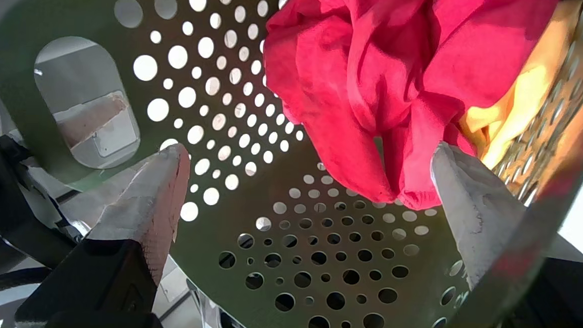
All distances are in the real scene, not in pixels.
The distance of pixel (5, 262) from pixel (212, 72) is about 0.202 metres.
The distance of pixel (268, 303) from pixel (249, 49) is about 0.242 metres.
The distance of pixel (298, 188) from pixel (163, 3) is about 0.244 metres.
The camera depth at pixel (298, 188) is 0.399 metres.
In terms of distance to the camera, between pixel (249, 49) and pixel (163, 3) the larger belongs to pixel (249, 49).
